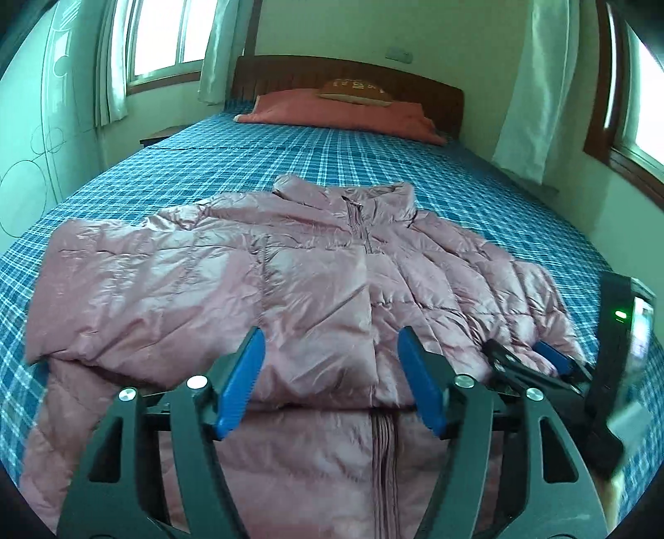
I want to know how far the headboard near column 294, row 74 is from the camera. 122.2 centimeters
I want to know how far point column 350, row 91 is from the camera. 109.1 centimeters
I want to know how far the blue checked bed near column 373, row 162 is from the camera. 66.4 centimeters
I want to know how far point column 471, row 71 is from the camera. 118.4 centimeters
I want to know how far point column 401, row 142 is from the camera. 103.0 centimeters
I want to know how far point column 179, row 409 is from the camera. 5.5 centimeters
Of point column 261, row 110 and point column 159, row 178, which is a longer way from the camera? point column 261, row 110
